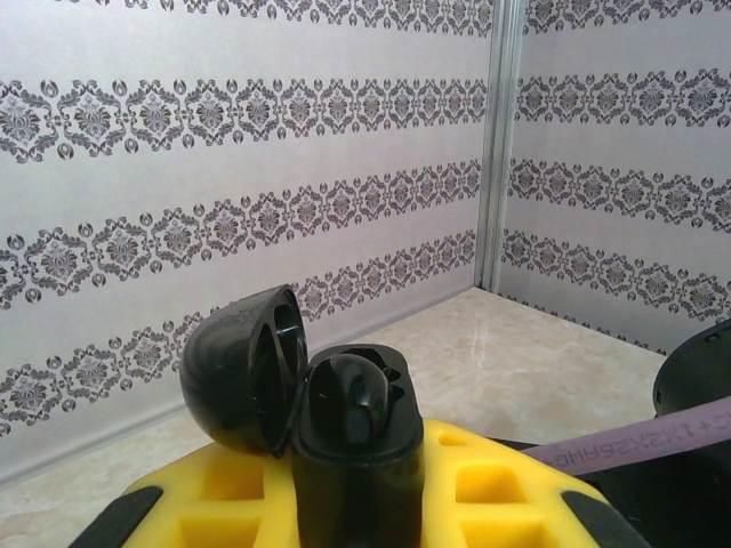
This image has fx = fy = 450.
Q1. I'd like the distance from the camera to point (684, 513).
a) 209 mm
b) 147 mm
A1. b

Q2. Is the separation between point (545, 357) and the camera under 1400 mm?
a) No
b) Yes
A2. b

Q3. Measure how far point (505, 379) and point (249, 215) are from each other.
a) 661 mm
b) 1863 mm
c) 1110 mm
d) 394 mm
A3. d

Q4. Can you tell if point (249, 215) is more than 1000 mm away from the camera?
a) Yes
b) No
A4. b

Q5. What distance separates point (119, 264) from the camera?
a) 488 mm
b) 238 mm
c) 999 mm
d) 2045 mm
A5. a

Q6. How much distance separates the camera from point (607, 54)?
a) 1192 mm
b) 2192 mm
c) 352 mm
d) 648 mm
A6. d

